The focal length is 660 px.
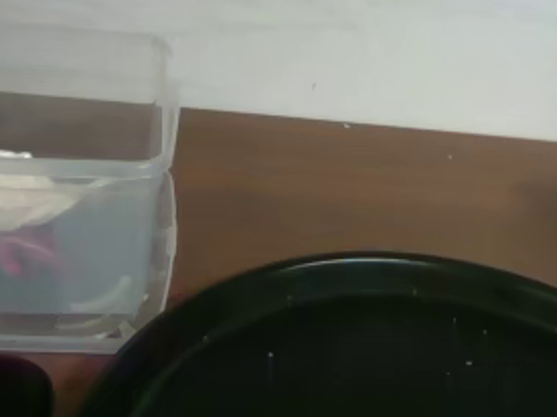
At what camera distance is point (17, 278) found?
12.53 inches

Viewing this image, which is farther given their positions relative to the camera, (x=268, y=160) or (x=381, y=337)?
(x=268, y=160)

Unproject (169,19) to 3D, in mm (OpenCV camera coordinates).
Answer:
(-97, -168, 585)

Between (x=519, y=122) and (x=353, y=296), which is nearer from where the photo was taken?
(x=353, y=296)

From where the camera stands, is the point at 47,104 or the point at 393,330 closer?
the point at 393,330

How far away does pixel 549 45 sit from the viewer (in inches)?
25.14

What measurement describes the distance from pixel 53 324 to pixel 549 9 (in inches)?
20.86

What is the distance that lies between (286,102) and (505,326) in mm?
320

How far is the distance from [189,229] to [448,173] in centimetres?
25.7

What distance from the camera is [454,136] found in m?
0.659

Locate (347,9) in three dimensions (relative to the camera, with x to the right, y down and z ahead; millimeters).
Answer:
(63, -181, 597)

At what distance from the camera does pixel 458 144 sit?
646mm

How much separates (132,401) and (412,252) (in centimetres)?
23.9

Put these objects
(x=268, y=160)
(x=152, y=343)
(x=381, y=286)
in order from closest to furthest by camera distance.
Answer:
1. (x=152, y=343)
2. (x=381, y=286)
3. (x=268, y=160)

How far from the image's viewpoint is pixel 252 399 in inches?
12.76

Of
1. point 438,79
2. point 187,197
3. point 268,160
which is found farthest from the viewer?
point 438,79

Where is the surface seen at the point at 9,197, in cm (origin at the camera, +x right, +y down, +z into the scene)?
(-11.8, -0.5, 28.7)

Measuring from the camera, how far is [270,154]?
1.870ft

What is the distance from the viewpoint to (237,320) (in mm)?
364

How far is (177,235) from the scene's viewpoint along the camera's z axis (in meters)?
0.438

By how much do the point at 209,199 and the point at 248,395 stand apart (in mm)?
197

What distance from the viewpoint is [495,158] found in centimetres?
63.0
